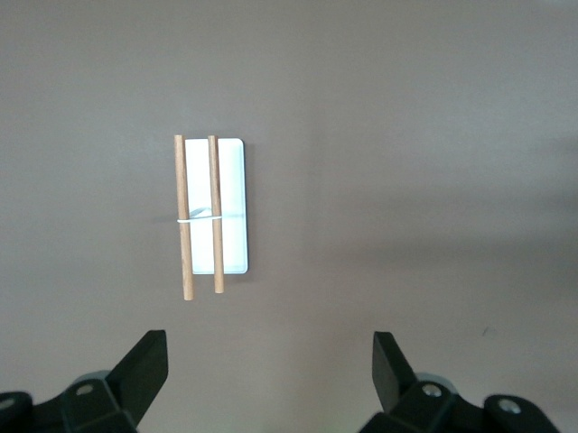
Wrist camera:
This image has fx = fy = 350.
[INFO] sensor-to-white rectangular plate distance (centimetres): 60
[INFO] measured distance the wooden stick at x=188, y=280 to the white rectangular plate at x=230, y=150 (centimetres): 23
